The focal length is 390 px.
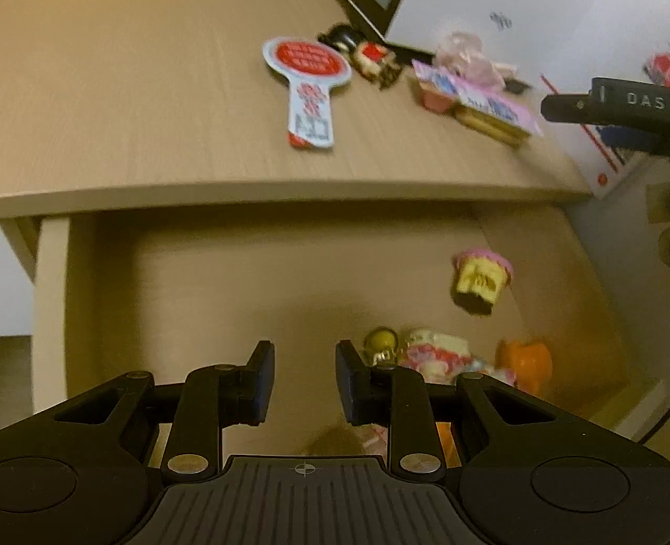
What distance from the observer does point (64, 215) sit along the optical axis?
0.521 ft

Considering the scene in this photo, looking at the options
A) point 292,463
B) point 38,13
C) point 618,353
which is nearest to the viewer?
point 292,463

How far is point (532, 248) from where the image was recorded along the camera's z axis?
1.171 ft

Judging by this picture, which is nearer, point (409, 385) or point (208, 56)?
point (409, 385)

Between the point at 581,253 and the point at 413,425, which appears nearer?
the point at 413,425

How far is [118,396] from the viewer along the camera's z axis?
79 millimetres

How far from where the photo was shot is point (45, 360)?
13.0 centimetres

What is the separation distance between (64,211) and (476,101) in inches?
11.08

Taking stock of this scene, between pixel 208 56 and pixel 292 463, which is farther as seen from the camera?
pixel 208 56

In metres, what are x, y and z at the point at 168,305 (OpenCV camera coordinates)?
(-0.114, 0.024, 0.255)

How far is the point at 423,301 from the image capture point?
0.334 metres

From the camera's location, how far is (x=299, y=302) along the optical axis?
0.961 ft

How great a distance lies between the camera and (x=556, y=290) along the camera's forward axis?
337 mm

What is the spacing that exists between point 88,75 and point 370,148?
176mm

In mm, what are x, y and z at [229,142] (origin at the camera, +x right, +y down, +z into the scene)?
(-53, -66, 186)

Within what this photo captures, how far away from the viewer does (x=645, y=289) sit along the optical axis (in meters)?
0.282

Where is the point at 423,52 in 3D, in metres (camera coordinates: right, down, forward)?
(0.078, -0.184, 0.290)

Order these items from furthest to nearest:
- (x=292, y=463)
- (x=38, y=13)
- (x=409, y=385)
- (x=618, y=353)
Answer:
(x=618, y=353)
(x=38, y=13)
(x=409, y=385)
(x=292, y=463)

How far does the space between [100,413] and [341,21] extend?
0.359 meters

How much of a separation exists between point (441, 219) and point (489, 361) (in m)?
0.152

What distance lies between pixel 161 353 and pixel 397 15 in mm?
300

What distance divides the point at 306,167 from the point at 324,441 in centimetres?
17.7

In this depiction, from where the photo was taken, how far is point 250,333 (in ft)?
0.879
